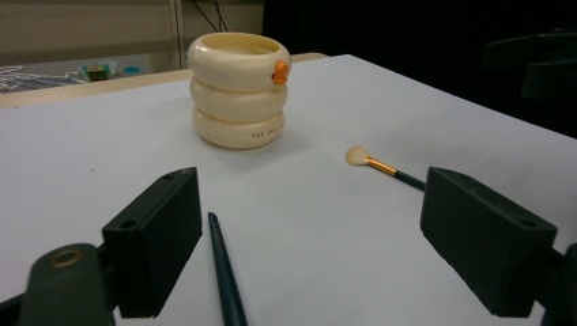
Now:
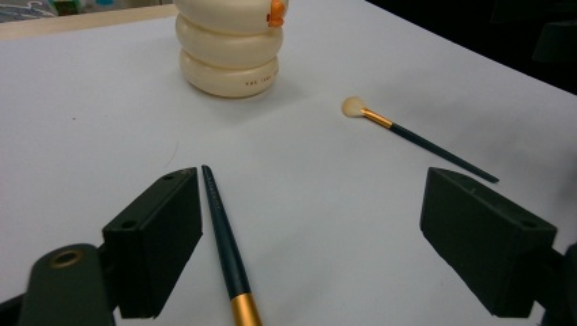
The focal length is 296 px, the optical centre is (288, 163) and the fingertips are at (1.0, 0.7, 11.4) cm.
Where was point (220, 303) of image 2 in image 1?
out of view
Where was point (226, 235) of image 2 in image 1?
[228, 281]
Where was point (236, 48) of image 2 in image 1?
[243, 103]
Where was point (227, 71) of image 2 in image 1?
[236, 124]
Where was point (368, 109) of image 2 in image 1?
[371, 157]
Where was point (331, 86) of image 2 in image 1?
[335, 137]
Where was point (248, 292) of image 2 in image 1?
out of view
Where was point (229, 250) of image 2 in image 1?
[231, 297]
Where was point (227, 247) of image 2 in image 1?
[229, 294]
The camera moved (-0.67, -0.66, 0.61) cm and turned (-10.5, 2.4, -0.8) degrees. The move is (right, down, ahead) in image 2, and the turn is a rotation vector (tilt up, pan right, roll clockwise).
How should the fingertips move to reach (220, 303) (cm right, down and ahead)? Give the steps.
In image 1: out of view, so can't triangulate
Depth by eye ≈ 16.4 cm
Right of the camera = (x - centre x) × depth / focal length = (220 - 288) × 16.4 / 296 = -3.8 cm
Down from the camera = (y - centre y) × depth / focal length = (303 - 163) × 16.4 / 296 = 7.8 cm
Offset = (right, down, depth) - fingertips = (-3.8, 7.8, 16.4) - (1.0, 0.7, 11.4) = (-4.8, 7.1, 5.0) cm
Would the fingertips close on that exact spot? no
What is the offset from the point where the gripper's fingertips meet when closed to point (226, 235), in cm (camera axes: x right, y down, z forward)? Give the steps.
In image 1: (228, 281)
Lens distortion: small
Corrected for the turn = (228, 281) rotated by (10.5, -2.4, 0.8) degrees = (217, 222)
Disparity in y = 222 - 235 = -13 px
Pixels from centre = 222 - 163 = 59 px
Depth = (focal length × move down - pixels from centre × move ahead) / disparity = (296 × (-0.66) - 59 × 0.61) / (-13) = (-195.36 - 35.99) / (-13) = -231.35 / (-13) = 17.8 cm
Right of the camera = (x - centre x) × depth / focal length = (226 - 288) × 17.8 / 296 = -3.7 cm
Down from the camera = (y - centre y) × depth / focal length = (235 - 163) × 17.8 / 296 = 4.3 cm
Offset = (right, down, depth) - fingertips = (-3.7, 4.3, 17.8) - (1.0, 0.7, 11.4) = (-4.7, 3.6, 6.4) cm
Would the fingertips close on that exact spot? no
